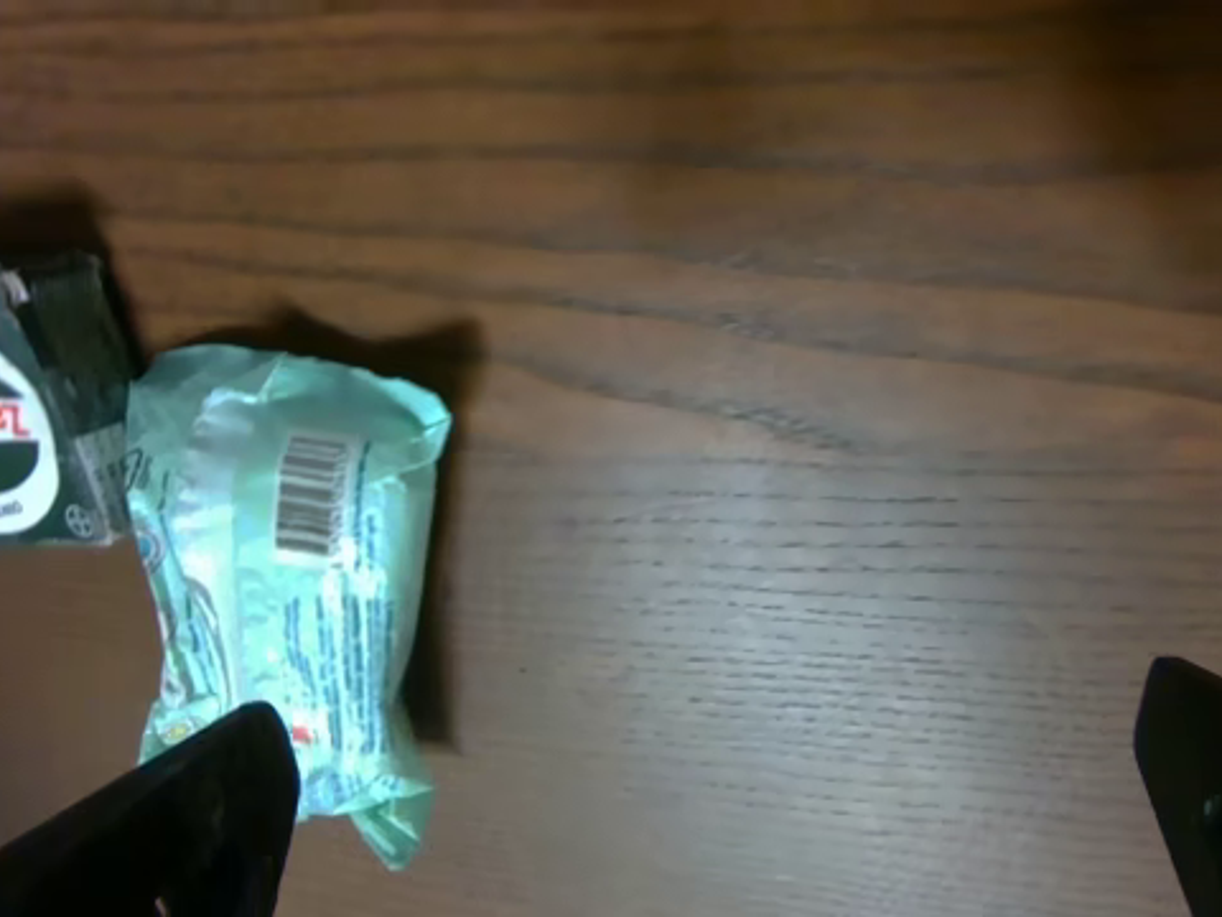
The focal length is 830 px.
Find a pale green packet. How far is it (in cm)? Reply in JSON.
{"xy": [283, 444], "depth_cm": 16.6}
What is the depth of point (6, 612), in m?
0.24
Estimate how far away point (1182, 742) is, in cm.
8.7
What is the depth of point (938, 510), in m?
0.17
